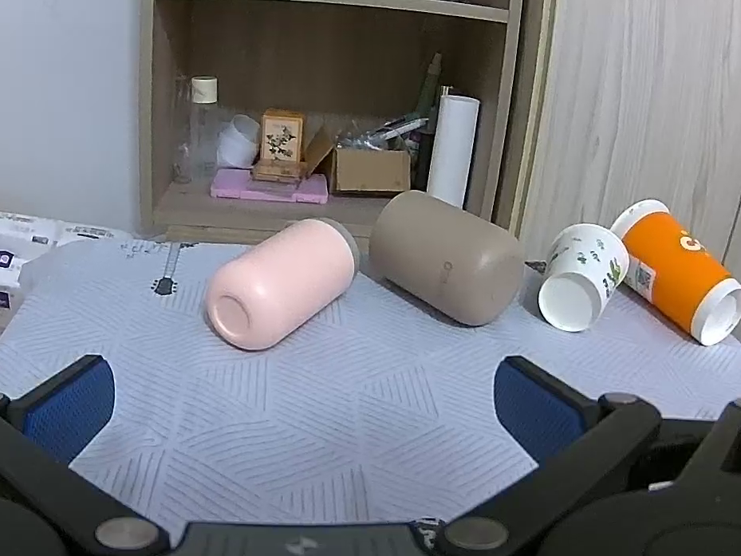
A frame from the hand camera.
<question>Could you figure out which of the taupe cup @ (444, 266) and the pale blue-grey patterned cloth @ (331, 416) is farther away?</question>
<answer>The taupe cup.</answer>
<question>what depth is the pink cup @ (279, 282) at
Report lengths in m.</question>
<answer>0.373 m.</answer>
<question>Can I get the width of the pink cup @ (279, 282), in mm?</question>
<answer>61 mm.</answer>
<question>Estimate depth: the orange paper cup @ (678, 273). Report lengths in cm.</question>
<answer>43.0 cm.</answer>
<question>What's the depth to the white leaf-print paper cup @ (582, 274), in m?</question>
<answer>0.410 m.</answer>
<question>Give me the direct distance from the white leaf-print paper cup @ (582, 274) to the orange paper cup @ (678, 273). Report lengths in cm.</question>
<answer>11.1 cm.</answer>
